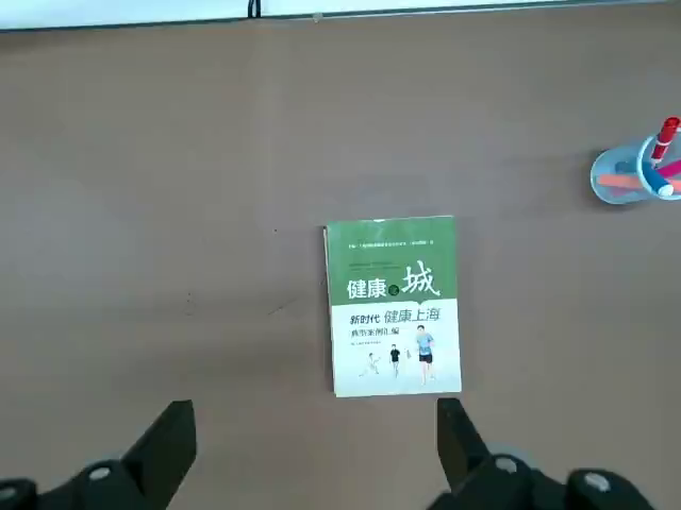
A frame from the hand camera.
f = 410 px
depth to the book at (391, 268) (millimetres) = 559
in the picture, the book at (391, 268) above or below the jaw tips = above
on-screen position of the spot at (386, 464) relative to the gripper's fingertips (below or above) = below
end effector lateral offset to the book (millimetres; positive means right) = +74
